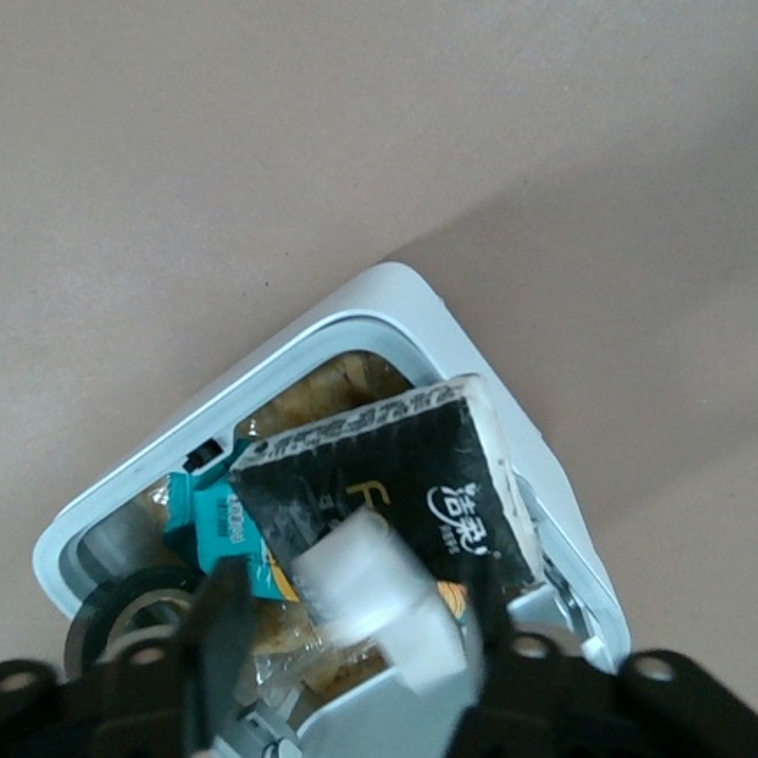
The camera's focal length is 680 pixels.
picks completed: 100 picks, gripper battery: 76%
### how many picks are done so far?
100 picks have been completed.

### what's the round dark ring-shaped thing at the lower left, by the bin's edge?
a roll of black tape

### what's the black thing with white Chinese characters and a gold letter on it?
a pack of tissues

### Distance, please: fingertips to the black wrapper @ [381, 485].
2.7 cm

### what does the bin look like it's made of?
It looks like white plastic.

